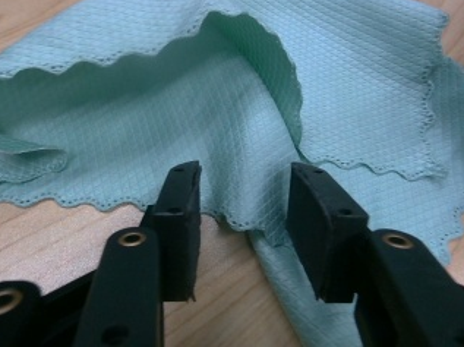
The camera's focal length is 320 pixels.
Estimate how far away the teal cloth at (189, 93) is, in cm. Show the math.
Actual size: about 15.2 cm
Edge pixels: (42, 26), (459, 217)
Size in pixels = sqrt((459 - 42)^2 + (217 - 26)^2) = 459 px
Depth = focal length * actual size / size in pixels = 320 * 15.2 / 459 = 10.6 cm
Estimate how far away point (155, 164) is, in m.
0.105
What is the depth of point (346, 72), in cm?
14.4
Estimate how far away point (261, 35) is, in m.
0.093
